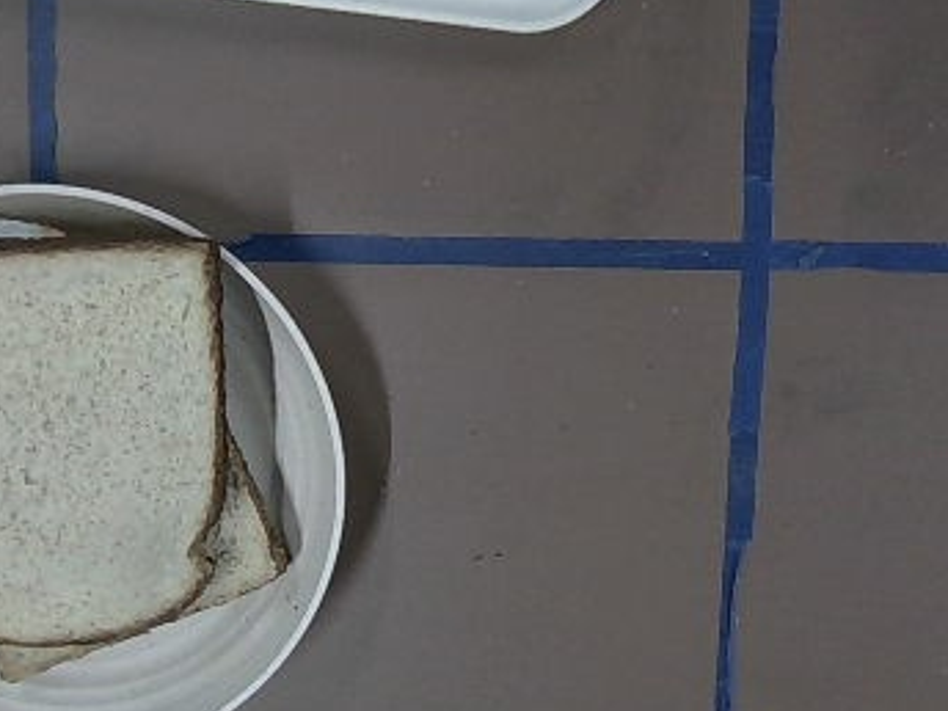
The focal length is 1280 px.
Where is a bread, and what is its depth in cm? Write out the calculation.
Location: (53, 406)
Opposite edges: (34, 242), (48, 644)
Apparent size = √((48 − 34)² + (644 − 242)²) = 402 px
Physical size ≈ 13.6 cm
Distance from the camera = focal length × physical size / apparent size = 1280 × 13.6 / 402 = 43.3 cm
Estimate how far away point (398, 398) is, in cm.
45.1
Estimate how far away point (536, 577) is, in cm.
45.9
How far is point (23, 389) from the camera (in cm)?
40.5
